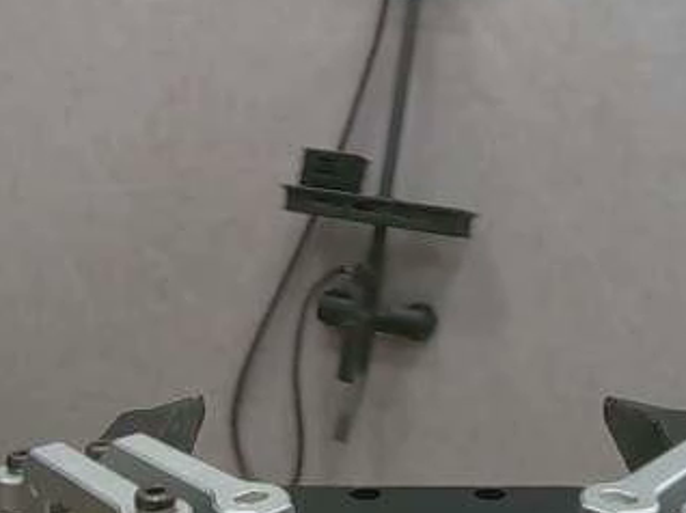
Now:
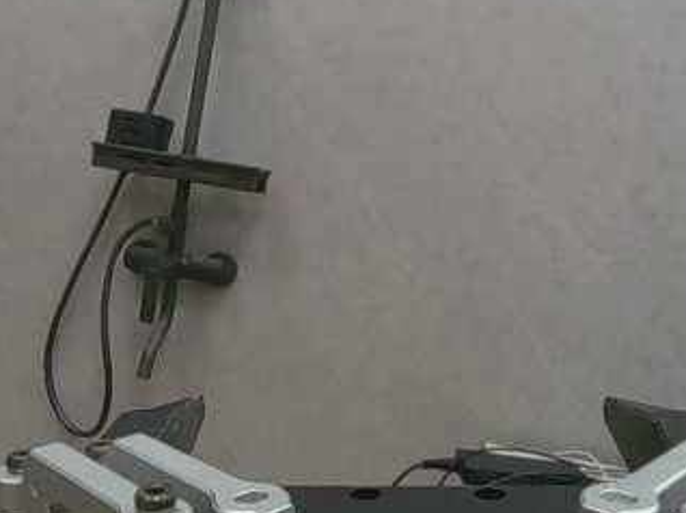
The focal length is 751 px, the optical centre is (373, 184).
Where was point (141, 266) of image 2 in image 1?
[334, 318]
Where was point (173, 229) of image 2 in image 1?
[371, 279]
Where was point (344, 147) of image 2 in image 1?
[557, 185]
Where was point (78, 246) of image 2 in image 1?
[266, 294]
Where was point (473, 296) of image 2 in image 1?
out of view
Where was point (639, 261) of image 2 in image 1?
out of view
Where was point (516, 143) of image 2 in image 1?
out of view
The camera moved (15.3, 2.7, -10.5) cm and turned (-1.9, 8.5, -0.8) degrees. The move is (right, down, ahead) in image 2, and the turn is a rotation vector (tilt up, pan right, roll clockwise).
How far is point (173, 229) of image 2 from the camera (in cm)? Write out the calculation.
Match in image 1: (371, 279)
Lens distortion: small
Without the rotation = (371, 279) rotated by (1.9, -8.5, 0.8) degrees = (258, 254)
Disparity in x = 258 - 173 = 85 px
Pixels from centre = 258 - 373 = -115 px
Depth = (focal length · move right - pixels from centre · move ahead) / disparity = (751 · 15.3 - (-115) · (-10.5)) / 85 = (11490.3 - 1207.5) / 85 = 10282.8 / 85 = 121.0 cm
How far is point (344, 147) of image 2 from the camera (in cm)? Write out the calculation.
Match in image 1: (557, 185)
Lens distortion: small
Without the rotation = (557, 185) rotated by (1.9, -8.5, 0.8) degrees = (442, 162)
Disparity in x = 442 - 344 = 98 px
Pixels from centre = 442 - 373 = 69 px
Depth = (focal length · move right - pixels from centre · move ahead) / disparity = (751 · 15.3 - 69 · (-10.5)) / 98 = (11490.3 - (-724.5)) / 98 = 12214.8 / 98 = 124.6 cm
